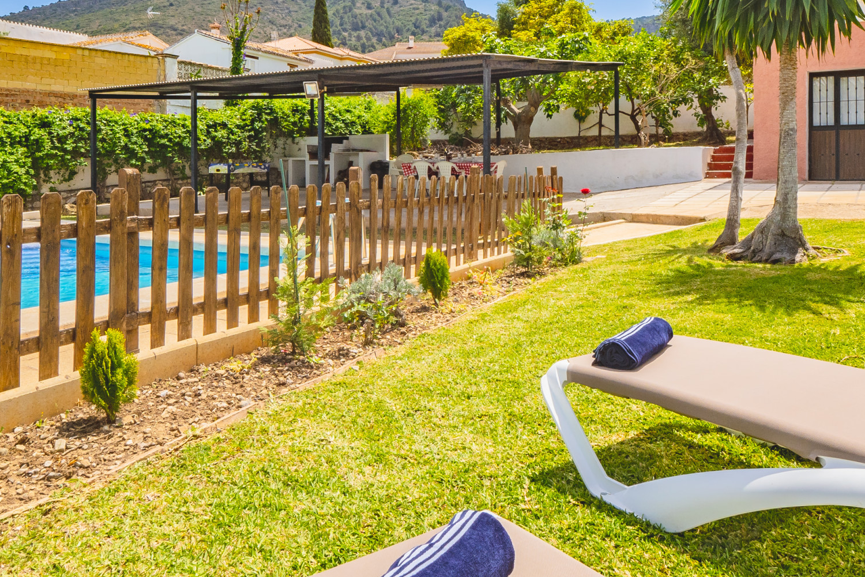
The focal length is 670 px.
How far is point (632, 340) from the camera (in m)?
2.633
